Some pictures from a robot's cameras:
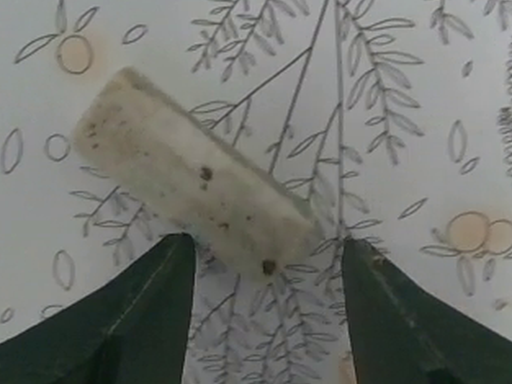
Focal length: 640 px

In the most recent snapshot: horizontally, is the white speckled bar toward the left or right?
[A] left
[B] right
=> A
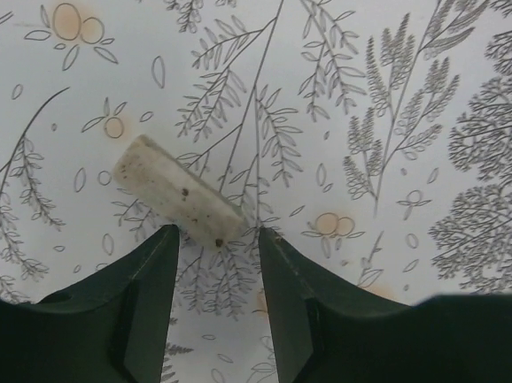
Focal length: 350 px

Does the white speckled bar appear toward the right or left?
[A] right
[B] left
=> B
